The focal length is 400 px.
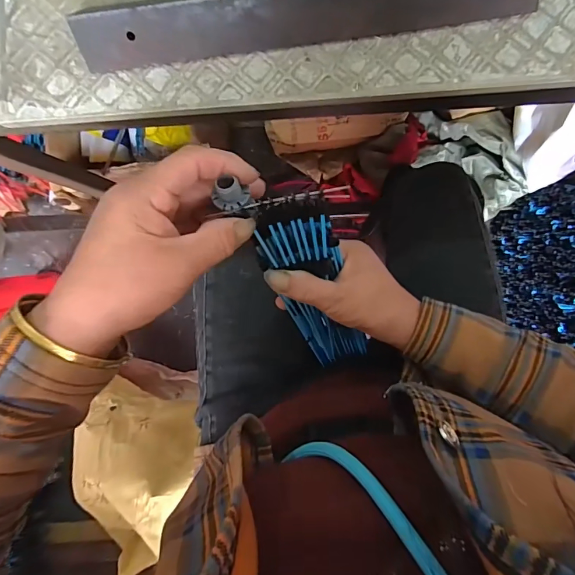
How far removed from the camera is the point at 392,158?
929mm

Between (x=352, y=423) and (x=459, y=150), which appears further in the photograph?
(x=459, y=150)

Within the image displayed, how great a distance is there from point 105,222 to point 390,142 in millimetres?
851

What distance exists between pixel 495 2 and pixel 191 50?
0.215m

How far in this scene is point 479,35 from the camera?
0.254 m

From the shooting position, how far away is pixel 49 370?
0.712 ft

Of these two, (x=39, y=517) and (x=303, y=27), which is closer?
(x=303, y=27)

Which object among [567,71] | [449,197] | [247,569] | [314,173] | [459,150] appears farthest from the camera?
[314,173]

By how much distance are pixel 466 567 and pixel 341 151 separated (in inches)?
37.40

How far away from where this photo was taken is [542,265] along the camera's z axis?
758 millimetres

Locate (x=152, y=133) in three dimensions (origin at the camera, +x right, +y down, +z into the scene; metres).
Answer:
(-0.280, -0.336, 0.862)

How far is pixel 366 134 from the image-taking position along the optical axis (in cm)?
90.6

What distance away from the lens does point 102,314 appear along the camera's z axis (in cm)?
21.7

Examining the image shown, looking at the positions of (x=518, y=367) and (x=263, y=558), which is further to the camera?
(x=518, y=367)

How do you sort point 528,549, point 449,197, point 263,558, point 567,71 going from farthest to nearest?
1. point 449,197
2. point 567,71
3. point 263,558
4. point 528,549

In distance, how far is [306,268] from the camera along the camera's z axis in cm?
29.0

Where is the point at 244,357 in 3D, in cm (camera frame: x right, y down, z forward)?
(-4.2, 7.3, 44.8)

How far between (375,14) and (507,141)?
64.3 centimetres

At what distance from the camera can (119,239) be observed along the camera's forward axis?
211 mm

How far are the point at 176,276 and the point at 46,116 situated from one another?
0.178 metres

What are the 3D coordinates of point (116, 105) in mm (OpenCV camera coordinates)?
(-119, -133, 290)

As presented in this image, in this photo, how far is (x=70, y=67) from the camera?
293 mm

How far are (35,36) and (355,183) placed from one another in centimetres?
78.1
